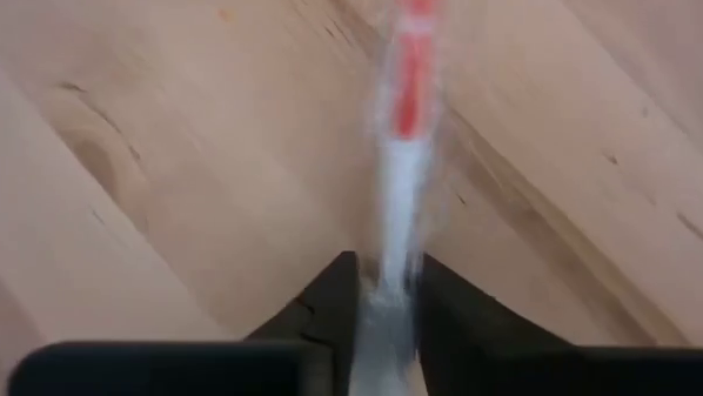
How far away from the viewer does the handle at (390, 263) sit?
10.6 cm
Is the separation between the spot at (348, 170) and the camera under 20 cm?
Yes
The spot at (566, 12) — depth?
10.7 cm
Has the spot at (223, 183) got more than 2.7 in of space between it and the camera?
Yes
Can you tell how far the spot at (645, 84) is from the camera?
10.5 cm
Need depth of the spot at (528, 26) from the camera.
10.7 cm
